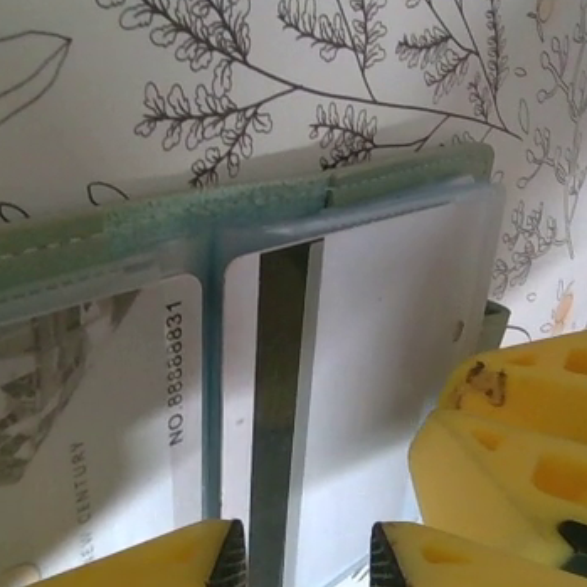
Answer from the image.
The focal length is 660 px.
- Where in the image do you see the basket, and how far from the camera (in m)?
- The camera can't see the basket from here.
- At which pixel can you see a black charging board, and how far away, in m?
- The camera can't see the black charging board from here.
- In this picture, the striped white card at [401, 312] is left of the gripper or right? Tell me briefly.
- Should be right.
